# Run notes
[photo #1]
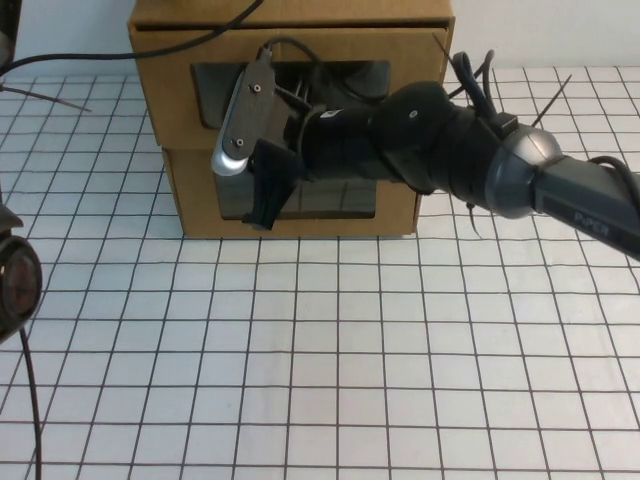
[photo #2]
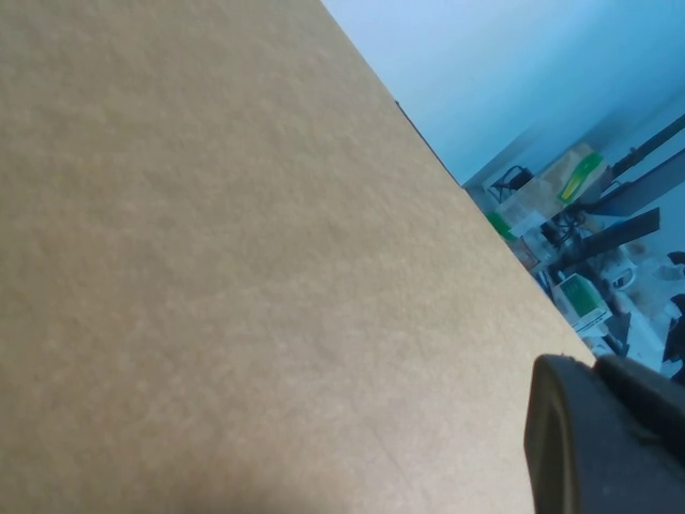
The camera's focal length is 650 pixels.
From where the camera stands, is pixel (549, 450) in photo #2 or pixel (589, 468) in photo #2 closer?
pixel (589, 468) in photo #2
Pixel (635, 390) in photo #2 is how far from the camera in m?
0.098 m
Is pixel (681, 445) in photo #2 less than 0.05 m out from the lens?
no
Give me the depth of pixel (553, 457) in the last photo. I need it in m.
0.100 m
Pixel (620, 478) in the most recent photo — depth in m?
0.075 m
